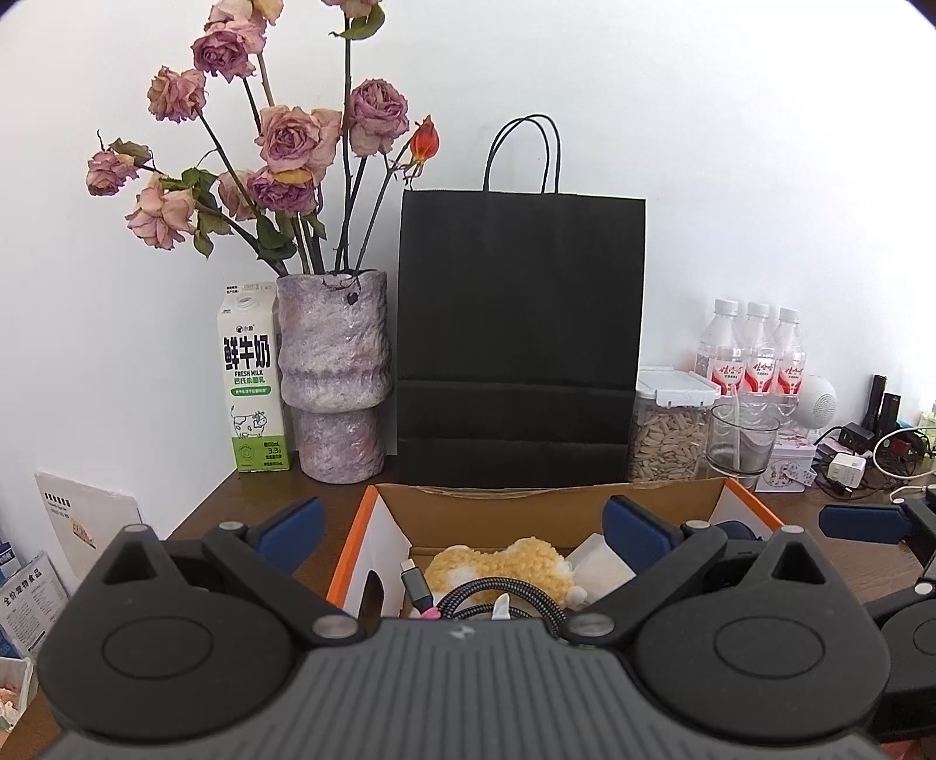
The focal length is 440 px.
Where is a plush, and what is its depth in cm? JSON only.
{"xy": [502, 570], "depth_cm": 25.9}
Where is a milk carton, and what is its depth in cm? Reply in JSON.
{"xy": [251, 380], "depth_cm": 47.4}
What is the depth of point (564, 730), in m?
0.038
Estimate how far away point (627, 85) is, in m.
0.444
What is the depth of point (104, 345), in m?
0.569
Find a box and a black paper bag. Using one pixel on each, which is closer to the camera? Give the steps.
Box: at (544, 497), depth ≈ 35.2 cm
Black paper bag: at (521, 339), depth ≈ 43.8 cm
Comparison: 35.2 < 43.8
Closer: box
